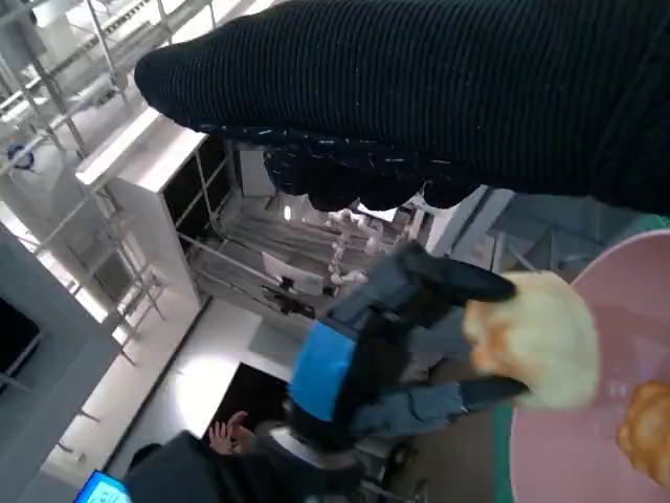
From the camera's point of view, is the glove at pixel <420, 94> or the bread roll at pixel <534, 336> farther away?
the bread roll
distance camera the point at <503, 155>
around 9.9 cm
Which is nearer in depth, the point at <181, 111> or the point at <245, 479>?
the point at <181, 111>
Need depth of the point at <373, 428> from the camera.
around 20.7 cm
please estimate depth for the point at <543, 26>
around 8.9 cm
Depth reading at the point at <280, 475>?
around 20.7 cm
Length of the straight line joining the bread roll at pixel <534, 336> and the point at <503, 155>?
around 11.4 cm
